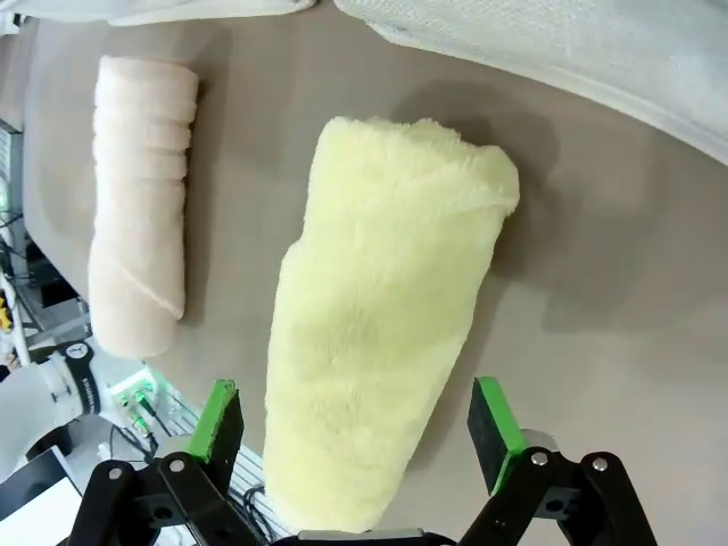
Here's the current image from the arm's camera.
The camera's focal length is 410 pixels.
> Before I do anything, I need to know how wide the cream towel near x=385, y=267 is.
75 mm.
> Depth to the cream towel near x=385, y=267, please.
134 mm.
